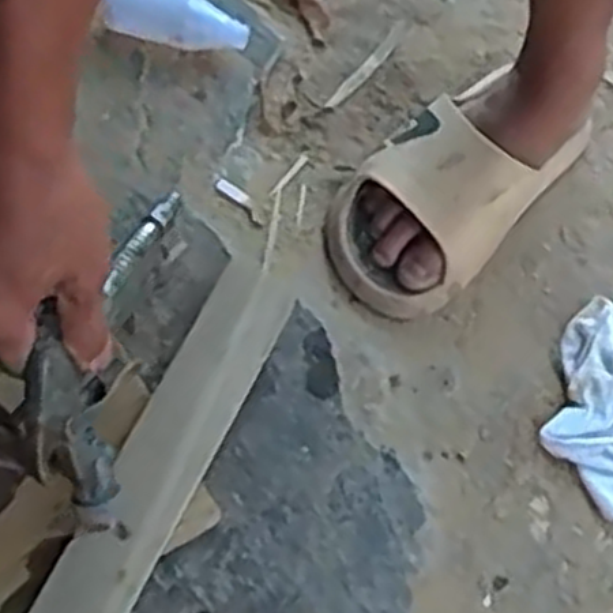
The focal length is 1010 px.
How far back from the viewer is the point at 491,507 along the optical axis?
2.184 ft

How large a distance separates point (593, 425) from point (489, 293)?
0.396 ft

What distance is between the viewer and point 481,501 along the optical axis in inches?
26.25

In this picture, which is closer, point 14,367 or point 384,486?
point 14,367

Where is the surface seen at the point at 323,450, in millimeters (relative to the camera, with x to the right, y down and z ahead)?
(11, 90, 630)

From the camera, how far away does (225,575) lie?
0.595 metres

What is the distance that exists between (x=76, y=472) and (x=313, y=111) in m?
0.362

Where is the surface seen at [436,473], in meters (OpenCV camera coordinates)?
(0.086, 0.110, 0.661)

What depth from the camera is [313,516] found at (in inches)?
24.14

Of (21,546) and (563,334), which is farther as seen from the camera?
(563,334)

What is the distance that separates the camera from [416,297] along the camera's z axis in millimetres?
718

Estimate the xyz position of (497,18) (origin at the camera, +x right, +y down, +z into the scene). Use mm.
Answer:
(164, -246, 859)

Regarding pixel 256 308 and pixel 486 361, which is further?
pixel 486 361

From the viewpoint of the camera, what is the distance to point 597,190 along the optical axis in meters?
0.795

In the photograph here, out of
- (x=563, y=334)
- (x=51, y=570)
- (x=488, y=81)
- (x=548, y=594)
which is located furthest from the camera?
(x=488, y=81)

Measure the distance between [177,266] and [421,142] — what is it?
196mm

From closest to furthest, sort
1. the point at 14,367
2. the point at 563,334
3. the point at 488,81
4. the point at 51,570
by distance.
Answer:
the point at 14,367
the point at 51,570
the point at 563,334
the point at 488,81

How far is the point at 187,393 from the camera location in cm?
61.8

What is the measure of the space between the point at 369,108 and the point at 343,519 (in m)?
0.339

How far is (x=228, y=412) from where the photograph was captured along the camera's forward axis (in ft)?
2.036

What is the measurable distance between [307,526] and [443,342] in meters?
0.176

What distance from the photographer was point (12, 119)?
1.393 ft

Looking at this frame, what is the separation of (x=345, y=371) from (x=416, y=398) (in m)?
0.052
